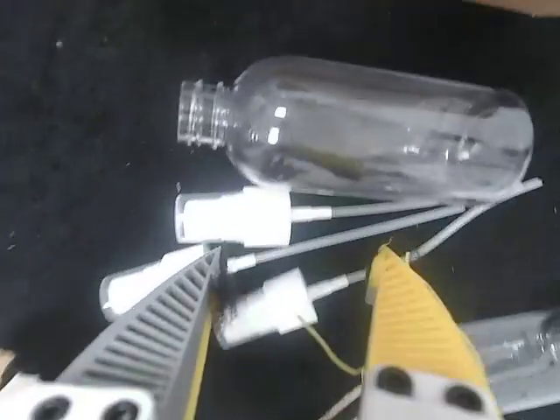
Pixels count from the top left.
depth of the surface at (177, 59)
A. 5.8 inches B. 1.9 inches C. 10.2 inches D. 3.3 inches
A. 5.8 inches

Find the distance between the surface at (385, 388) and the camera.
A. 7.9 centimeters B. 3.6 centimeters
A. 7.9 centimeters

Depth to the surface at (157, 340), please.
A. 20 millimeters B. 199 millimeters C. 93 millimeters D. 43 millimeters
C. 93 millimeters

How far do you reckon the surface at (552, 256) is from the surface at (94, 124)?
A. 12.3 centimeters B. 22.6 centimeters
B. 22.6 centimeters

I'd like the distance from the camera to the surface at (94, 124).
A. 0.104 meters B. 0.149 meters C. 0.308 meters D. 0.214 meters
B. 0.149 meters

